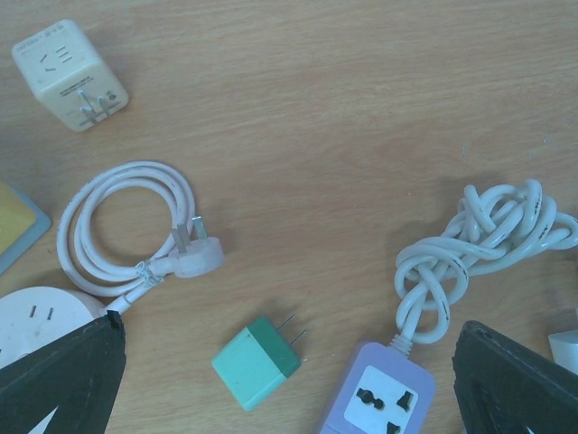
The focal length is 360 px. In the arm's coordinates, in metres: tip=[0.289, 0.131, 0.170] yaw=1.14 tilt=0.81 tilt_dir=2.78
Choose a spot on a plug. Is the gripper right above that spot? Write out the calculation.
Plug: at (67, 76)
Where the gripper would land: (306, 343)
Offset right in the picture ≈ -0.173 m
Offset up in the picture ≈ 0.186 m
Picture right, in the arm's axes = (cos(yaw), sin(yaw)) = (cos(1.14), sin(1.14)) = (0.418, 0.909)
Picture up, in the arm's axes = (-sin(yaw), cos(yaw)) = (-0.909, 0.418)
Move = offset right · picture right + offset up · picture up = -0.173 · (0.418, 0.909) + 0.186 · (-0.909, 0.418) = (-0.241, -0.080) m
New position = tip + move = (0.289, 0.131) + (-0.241, -0.080) = (0.048, 0.051) m
Distance to move = √((-0.241)² + (-0.080)²) = 0.254 m
Lined up (within 0.02 m)? 0.254 ≥ 0.02, so no
